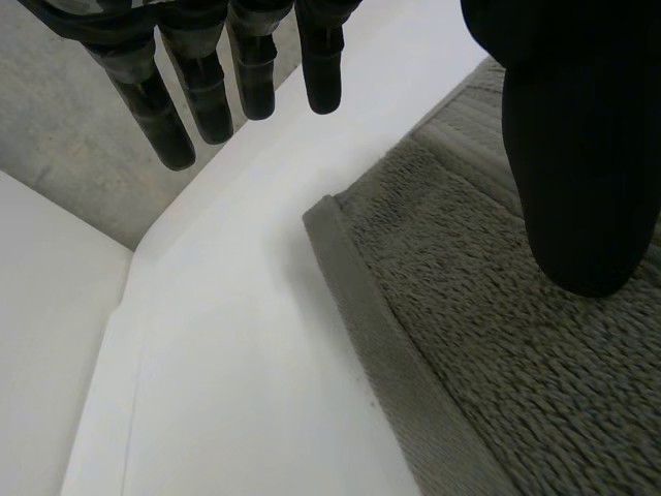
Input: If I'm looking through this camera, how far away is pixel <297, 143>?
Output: 33.4 centimeters
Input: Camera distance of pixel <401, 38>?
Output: 31.3 centimeters
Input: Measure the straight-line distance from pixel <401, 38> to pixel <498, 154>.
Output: 19.9 centimeters
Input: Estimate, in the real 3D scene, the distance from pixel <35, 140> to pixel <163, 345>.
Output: 37.1 centimeters
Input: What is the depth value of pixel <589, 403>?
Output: 9.5 centimeters
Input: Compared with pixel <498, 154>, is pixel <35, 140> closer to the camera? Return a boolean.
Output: false
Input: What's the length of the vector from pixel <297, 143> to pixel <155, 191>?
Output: 30.3 centimeters
